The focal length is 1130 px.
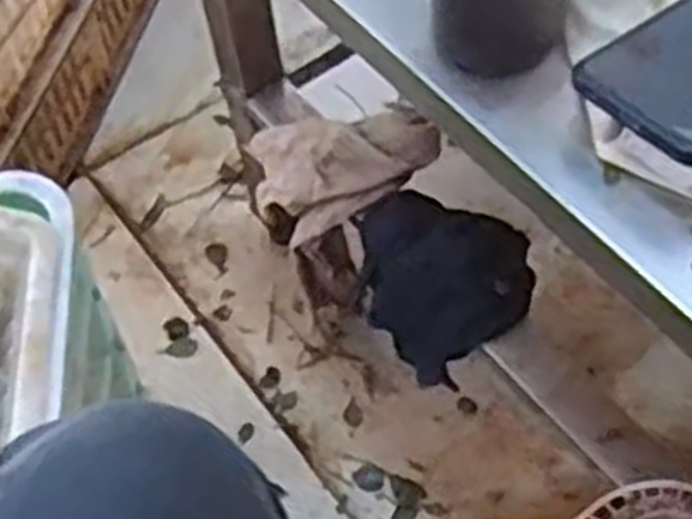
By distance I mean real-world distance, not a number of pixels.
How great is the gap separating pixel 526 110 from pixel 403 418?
17.67 inches

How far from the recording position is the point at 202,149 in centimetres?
110.3

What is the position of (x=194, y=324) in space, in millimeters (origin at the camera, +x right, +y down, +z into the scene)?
(-133, 57, 1005)

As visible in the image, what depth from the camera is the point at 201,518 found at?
391mm

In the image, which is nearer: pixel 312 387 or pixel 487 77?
pixel 487 77

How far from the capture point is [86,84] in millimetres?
1110

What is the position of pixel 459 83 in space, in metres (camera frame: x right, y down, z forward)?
(0.056, -0.087, 0.558)

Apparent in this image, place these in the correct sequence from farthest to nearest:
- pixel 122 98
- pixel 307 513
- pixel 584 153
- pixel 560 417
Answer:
pixel 122 98, pixel 307 513, pixel 560 417, pixel 584 153

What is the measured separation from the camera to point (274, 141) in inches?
33.28

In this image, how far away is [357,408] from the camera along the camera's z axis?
3.123ft

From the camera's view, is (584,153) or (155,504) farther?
(584,153)

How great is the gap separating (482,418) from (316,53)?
32.4cm

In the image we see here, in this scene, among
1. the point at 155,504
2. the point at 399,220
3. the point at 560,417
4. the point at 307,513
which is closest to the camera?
the point at 155,504

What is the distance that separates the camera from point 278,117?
34.03 inches

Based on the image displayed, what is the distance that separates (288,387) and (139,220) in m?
0.23

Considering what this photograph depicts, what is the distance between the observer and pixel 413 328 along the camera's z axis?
0.76 m

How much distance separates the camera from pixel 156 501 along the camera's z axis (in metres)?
0.39

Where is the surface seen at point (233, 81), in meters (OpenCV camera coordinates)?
(-0.085, -0.135, 0.861)

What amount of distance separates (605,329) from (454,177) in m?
0.19

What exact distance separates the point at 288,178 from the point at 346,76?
44.9 cm

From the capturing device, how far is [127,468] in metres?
0.40

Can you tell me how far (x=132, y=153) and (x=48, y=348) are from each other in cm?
47.5

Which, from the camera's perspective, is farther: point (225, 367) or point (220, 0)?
point (225, 367)
